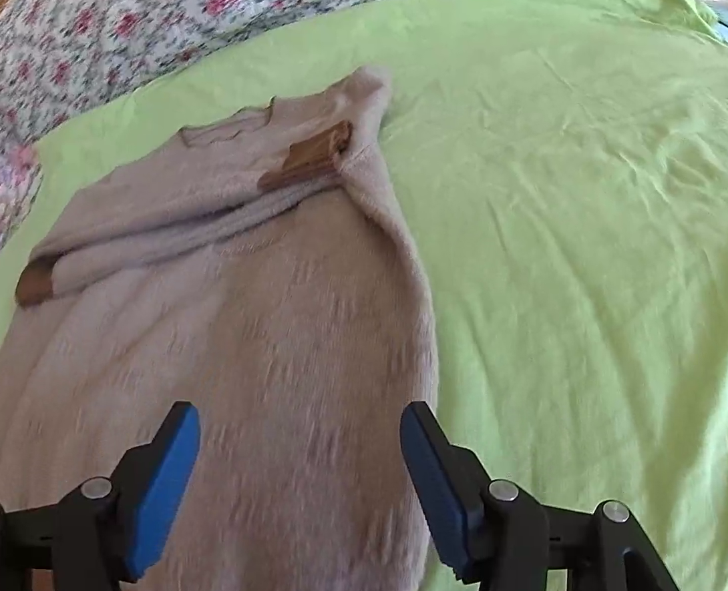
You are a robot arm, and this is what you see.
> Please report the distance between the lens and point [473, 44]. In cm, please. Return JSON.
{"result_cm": 42.1}
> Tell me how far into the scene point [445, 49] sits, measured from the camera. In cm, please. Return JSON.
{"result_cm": 43.2}
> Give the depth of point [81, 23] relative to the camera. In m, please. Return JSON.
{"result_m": 0.441}
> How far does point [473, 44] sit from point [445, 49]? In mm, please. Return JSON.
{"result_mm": 36}
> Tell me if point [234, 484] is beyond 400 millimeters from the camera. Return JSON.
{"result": false}
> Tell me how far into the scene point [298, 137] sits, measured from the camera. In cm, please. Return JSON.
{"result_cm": 39.5}
